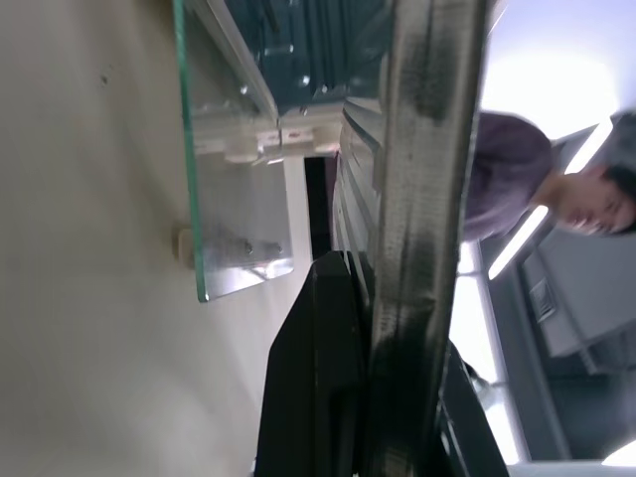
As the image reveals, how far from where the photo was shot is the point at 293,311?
0.070 m

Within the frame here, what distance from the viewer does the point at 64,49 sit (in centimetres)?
11.4

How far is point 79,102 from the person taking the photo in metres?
0.118

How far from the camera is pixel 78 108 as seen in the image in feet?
0.384

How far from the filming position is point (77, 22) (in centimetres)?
11.8

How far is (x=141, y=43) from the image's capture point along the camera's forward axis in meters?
0.148

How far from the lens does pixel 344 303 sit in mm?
68

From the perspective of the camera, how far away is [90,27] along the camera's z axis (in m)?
0.123
